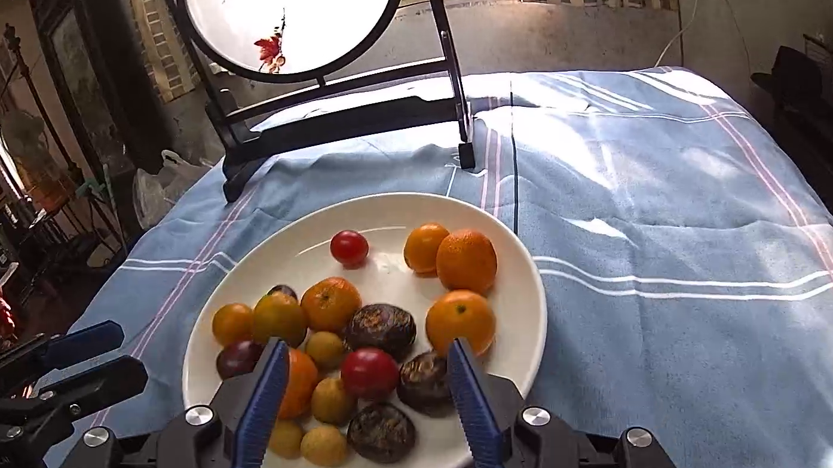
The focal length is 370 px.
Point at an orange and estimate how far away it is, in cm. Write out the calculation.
Pixel: (459, 320)
Opposite edges: (425, 322), (496, 323)
Apparent size = √((496 − 425)² + (323 − 322)²) = 71 px
True size ≈ 4.0 cm
Depth = focal length × true size / apparent size = 370 × 4.0 / 71 = 20.8 cm
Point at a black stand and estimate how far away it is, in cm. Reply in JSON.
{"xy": [343, 114], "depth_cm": 47.0}
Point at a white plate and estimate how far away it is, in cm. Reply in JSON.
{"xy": [522, 323], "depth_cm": 19.8}
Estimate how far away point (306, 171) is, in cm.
48.7
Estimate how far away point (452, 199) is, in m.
0.290
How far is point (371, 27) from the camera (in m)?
0.386
